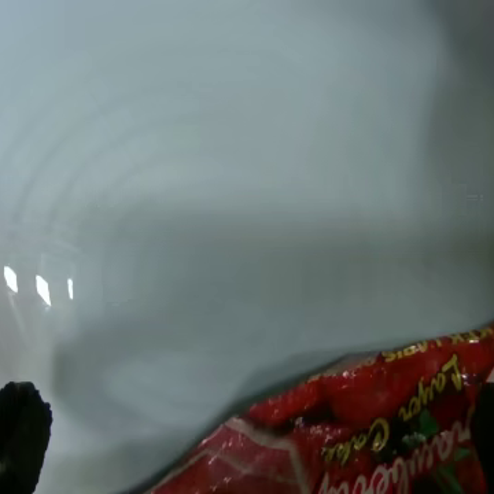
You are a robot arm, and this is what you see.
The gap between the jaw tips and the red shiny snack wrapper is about 2.5 centimeters.
